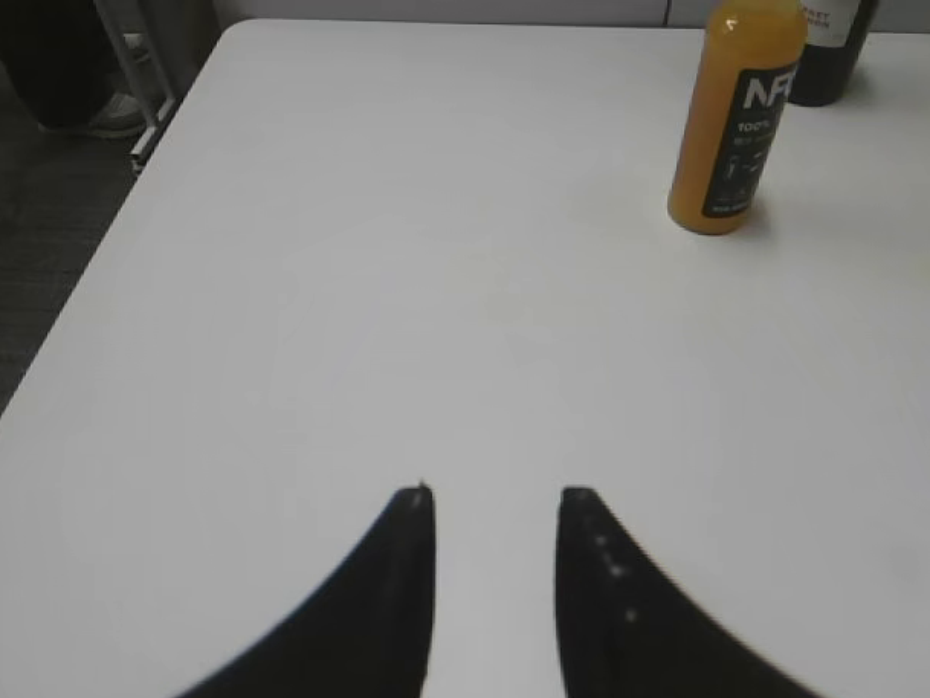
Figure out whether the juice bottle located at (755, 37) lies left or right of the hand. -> right
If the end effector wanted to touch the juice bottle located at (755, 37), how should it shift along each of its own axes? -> right: 14.3 cm; up: 8.5 cm; forward: 33.9 cm
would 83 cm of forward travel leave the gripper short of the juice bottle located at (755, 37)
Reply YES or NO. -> NO
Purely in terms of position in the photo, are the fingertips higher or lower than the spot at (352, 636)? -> higher
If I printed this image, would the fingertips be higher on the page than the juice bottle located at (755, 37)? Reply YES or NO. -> NO
